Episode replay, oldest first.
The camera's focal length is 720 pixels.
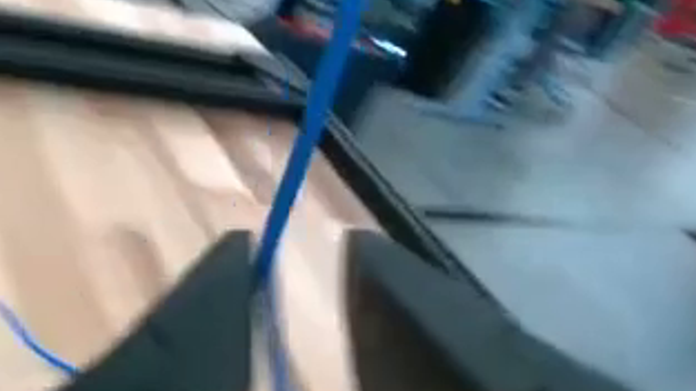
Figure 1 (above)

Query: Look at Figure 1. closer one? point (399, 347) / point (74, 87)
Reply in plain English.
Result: Of point (399, 347) and point (74, 87), the shallower in depth is point (399, 347).
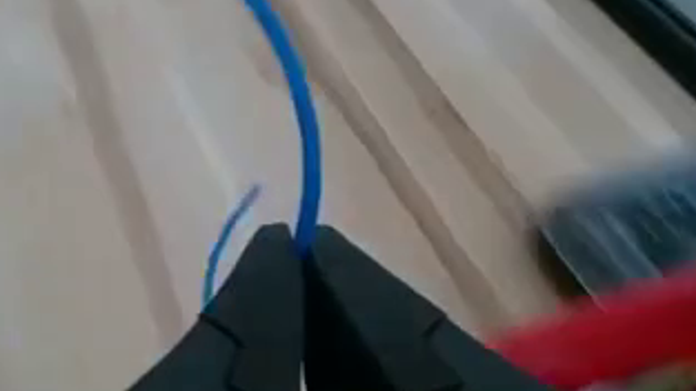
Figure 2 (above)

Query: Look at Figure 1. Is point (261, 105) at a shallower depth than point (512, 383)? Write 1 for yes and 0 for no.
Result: 0
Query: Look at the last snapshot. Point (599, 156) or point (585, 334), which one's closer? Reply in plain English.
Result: Between point (599, 156) and point (585, 334), the nearer to the camera turns out to be point (585, 334).
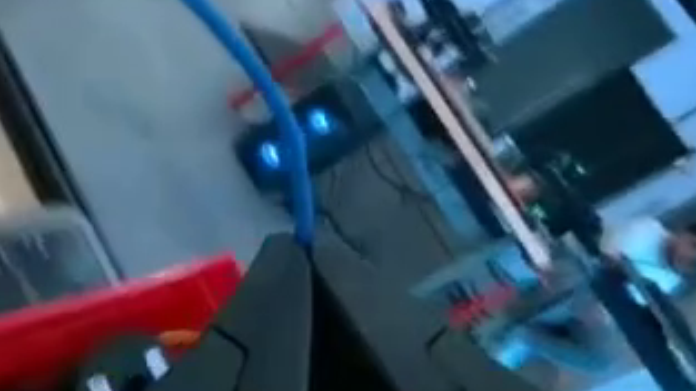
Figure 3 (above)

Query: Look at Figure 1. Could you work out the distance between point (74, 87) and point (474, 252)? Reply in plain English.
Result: The actual distance between point (74, 87) and point (474, 252) is close to 199.3 cm.
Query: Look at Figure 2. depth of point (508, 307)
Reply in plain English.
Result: The camera sees point (508, 307) at a depth of 30.4 cm.
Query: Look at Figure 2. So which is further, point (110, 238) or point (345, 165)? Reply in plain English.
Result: Comparing how far point (110, 238) and point (345, 165) are from the camera, the farther is point (345, 165).
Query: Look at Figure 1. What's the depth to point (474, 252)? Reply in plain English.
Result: As far as I can tell, point (474, 252) is 236.0 cm from the camera.
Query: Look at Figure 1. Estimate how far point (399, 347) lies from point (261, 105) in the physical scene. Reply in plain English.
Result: The vector from point (261, 105) to point (399, 347) has a length of 49.7 cm.
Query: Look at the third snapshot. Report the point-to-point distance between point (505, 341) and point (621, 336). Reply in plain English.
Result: The direct distance between point (505, 341) and point (621, 336) works out to 44.7 cm.
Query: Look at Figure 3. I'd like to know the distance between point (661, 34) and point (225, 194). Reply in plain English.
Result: The segment joining point (661, 34) and point (225, 194) has a length of 206.7 cm.
